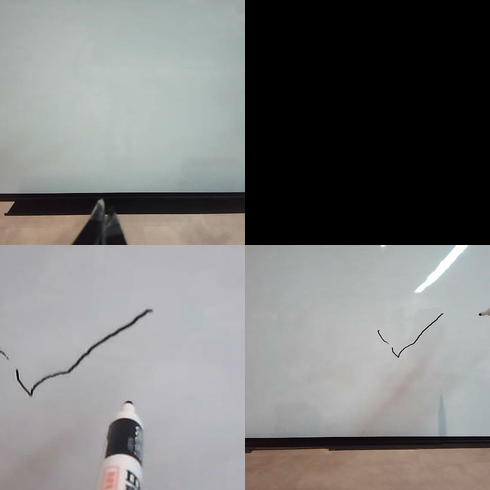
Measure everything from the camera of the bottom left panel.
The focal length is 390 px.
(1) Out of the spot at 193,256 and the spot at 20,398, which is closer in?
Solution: The spot at 193,256.
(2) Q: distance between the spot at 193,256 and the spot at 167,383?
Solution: 94mm.
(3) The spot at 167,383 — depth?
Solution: 296mm.
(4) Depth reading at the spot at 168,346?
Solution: 287mm.
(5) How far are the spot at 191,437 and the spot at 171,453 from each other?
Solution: 23mm.
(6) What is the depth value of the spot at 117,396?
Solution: 314mm.
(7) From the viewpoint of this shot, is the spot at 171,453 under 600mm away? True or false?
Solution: True.
